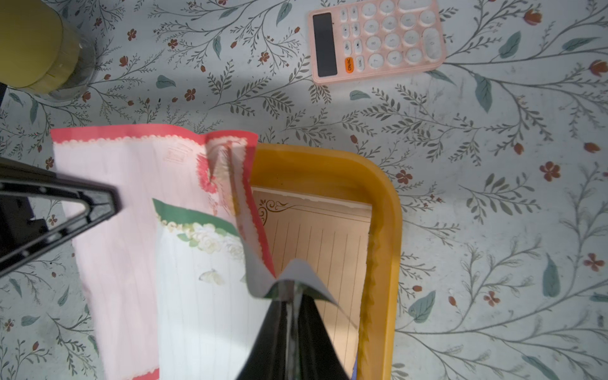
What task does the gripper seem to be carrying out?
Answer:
It seems to be moving decorated sheets of paper into or out of a tray.
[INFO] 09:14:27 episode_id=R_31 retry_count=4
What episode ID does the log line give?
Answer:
The log line gives the episode ID as R_31.
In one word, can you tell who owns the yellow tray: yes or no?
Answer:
No
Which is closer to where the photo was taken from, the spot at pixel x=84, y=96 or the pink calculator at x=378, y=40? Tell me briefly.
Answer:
That's the pink calculator at x=378, y=40.
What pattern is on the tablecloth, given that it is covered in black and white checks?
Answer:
The tablecloth isn't checked; it has a pattern of leafy branches and small flowers.
